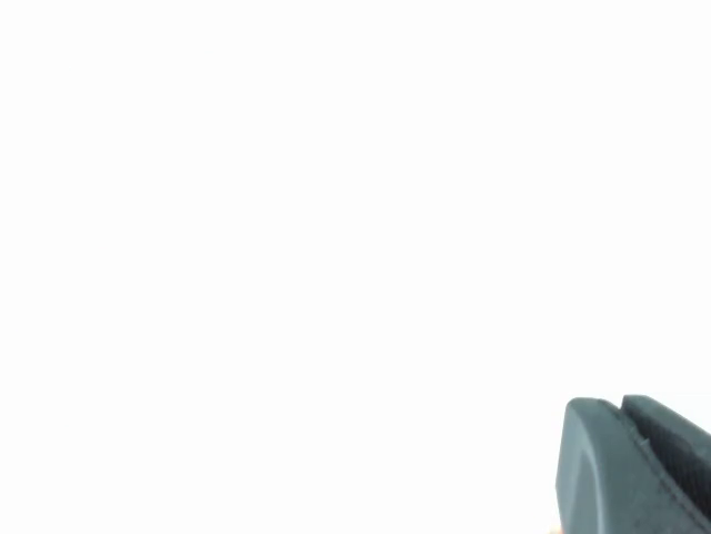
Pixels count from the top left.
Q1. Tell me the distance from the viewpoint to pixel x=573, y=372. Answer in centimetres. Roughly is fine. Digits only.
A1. 58

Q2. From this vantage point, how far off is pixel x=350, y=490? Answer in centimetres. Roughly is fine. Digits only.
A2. 60

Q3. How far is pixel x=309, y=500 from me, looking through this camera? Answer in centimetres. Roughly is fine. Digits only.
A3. 59

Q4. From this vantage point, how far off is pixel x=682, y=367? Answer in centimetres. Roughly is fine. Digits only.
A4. 58

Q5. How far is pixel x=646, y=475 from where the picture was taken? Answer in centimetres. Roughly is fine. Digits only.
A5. 8

